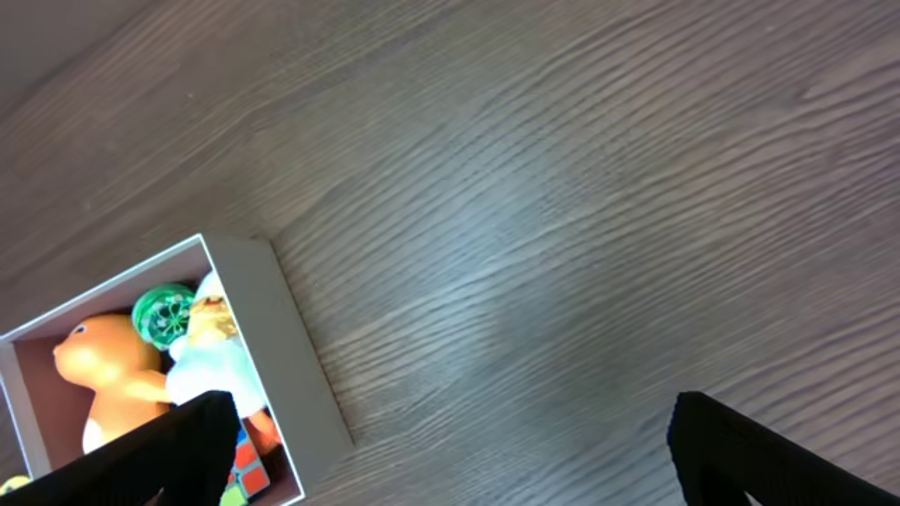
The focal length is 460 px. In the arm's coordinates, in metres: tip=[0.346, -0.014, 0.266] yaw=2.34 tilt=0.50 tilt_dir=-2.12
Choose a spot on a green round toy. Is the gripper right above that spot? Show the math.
Green round toy: pixel (161, 314)
Where the gripper would land: (494, 313)
Gap right in the image ≈ -0.274 m
Gap up in the image ≈ -0.004 m
Image right, in the arm's axes = (cos(yaw), sin(yaw)) = (cos(2.34), sin(2.34)) = (-0.696, 0.718)
Image up, in the arm's axes = (-sin(yaw), cos(yaw)) = (-0.718, -0.696)
Move = gap right * image right + gap up * image up = -0.274 * (-0.696, 0.718) + (-0.004) * (-0.718, -0.696) = (0.194, -0.194) m
Target = tip + move = (0.346, -0.014) + (0.194, -0.194) = (0.540, -0.208) m
Distance to move = sqrt(0.194^2 + (-0.194)^2) = 0.274 m
Lined up (within 0.02 m)? 0.274 >= 0.02, so no
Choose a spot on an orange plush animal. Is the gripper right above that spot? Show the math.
Orange plush animal: pixel (107, 360)
Where the gripper would land: (494, 313)
Gap right in the image ≈ -0.304 m
Gap up in the image ≈ -0.040 m
Image right, in the arm's axes = (cos(yaw), sin(yaw)) = (cos(2.34), sin(2.34)) = (-0.696, 0.718)
Image up, in the arm's axes = (-sin(yaw), cos(yaw)) = (-0.718, -0.696)
Move = gap right * image right + gap up * image up = -0.304 * (-0.696, 0.718) + (-0.040) * (-0.718, -0.696) = (0.240, -0.190) m
Target = tip + move = (0.346, -0.014) + (0.240, -0.190) = (0.586, -0.204) m
Distance to move = sqrt(0.240^2 + (-0.190)^2) = 0.306 m
Lined up (within 0.02 m)? 0.306 >= 0.02, so no
